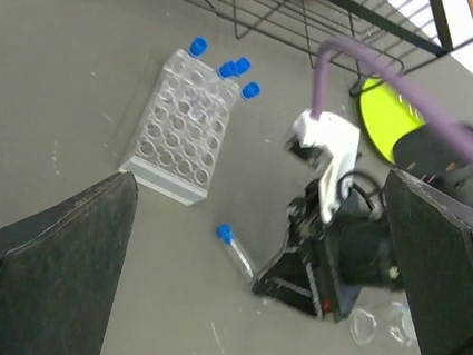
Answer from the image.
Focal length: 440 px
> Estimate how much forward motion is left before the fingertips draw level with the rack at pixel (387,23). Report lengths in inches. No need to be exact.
Estimated 12 inches.
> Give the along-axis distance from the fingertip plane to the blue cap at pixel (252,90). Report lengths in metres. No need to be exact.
About 0.20 metres, forward only.
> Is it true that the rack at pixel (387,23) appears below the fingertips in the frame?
No.
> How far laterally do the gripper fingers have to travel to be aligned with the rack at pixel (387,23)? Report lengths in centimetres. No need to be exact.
Roughly 14 centimetres to the right.
